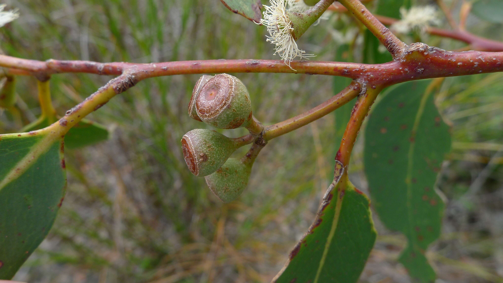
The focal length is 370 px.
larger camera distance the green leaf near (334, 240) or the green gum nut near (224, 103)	green leaf
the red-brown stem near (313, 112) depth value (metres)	0.070
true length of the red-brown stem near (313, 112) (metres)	0.020
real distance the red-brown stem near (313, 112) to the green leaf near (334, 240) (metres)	0.036
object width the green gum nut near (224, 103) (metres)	0.010
